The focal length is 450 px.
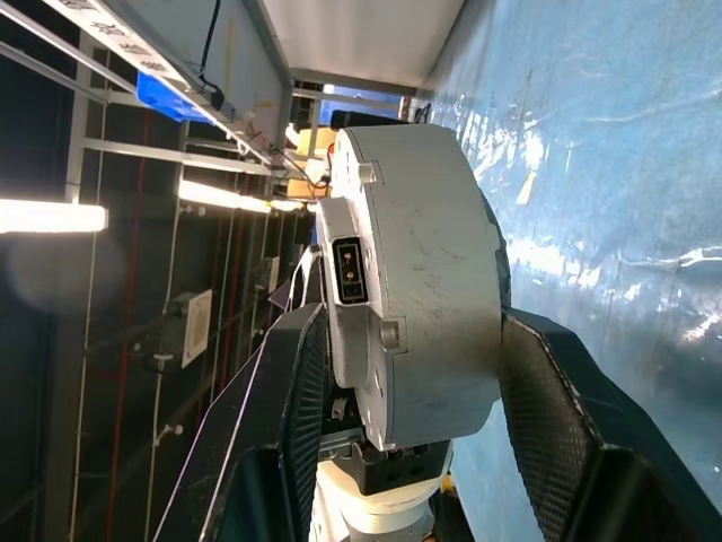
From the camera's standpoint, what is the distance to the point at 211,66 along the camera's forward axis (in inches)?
29.20

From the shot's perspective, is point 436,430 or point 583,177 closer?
point 436,430

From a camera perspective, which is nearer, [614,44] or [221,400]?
[221,400]

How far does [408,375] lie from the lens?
9.3cm

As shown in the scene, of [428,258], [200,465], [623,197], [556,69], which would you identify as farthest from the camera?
[556,69]

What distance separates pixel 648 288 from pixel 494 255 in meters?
0.13

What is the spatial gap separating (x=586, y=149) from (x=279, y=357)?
25.3 cm

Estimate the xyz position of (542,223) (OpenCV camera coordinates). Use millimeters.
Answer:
(130, -36, 308)

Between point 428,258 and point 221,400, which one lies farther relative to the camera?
point 428,258

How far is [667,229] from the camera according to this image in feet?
0.59

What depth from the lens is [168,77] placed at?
0.62 metres

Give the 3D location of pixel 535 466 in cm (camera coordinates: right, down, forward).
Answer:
(3.1, 3.3, 7.7)

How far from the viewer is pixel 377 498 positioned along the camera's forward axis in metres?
0.20

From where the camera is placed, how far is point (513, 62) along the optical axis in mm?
430

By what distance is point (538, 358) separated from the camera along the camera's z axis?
0.08 m

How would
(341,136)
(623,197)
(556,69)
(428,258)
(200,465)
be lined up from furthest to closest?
1. (556,69)
2. (623,197)
3. (341,136)
4. (428,258)
5. (200,465)

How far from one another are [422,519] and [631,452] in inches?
7.83

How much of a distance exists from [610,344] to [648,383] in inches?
1.19

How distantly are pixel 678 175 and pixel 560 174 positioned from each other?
0.11 metres

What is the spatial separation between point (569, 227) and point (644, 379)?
11.1 centimetres

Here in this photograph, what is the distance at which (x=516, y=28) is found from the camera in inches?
17.30

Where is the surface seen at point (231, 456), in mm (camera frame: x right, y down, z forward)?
(-17, 25, 61)

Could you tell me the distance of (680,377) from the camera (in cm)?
16.3
